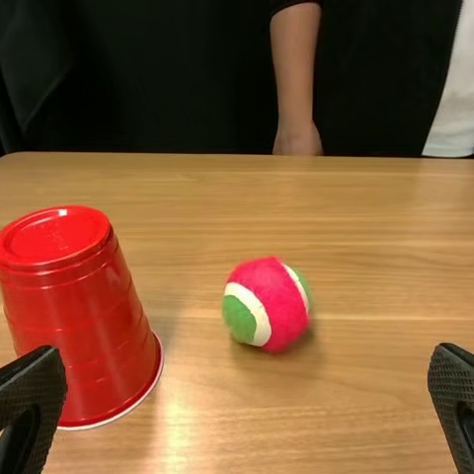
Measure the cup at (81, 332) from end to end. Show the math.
True size ≈ 13.6 cm
Opposite edges: (32, 212), (116, 418)
Size in the image = √((116 − 32)² + (418 − 212)²) = 222 px
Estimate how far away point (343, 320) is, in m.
0.312
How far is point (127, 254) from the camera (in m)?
0.385
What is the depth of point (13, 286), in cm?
19.3
